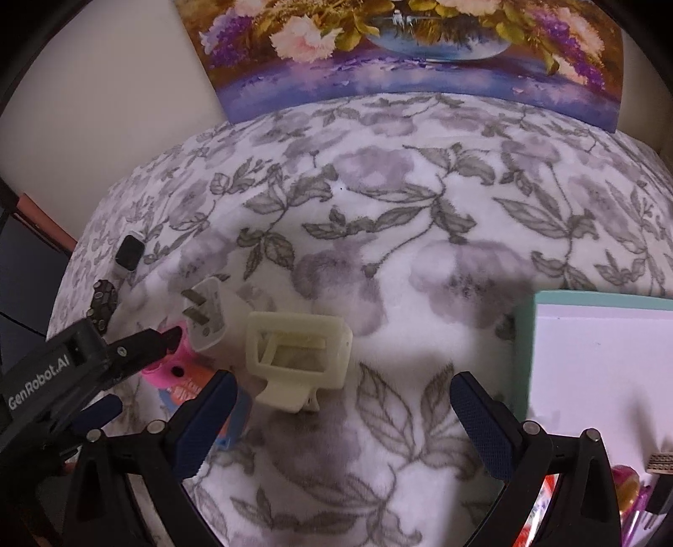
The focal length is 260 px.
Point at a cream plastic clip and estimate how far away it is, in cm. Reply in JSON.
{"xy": [300, 352], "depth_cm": 14.4}
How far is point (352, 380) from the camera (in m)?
0.132
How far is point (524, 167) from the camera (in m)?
0.154
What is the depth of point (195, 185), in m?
0.253
